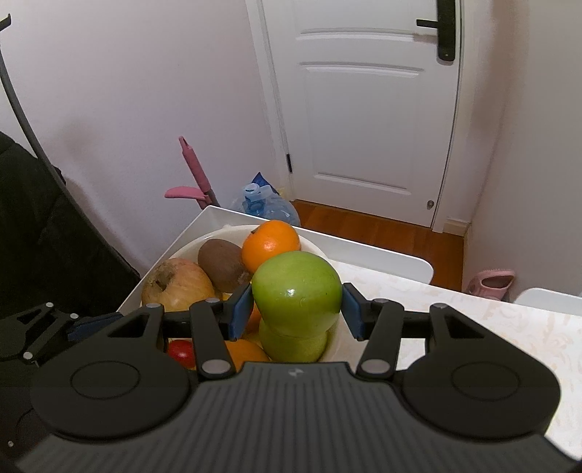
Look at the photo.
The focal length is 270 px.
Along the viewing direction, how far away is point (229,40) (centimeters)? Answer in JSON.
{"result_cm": 84.7}
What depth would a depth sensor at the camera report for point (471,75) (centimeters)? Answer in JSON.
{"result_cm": 70.1}
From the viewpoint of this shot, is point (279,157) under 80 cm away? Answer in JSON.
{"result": false}
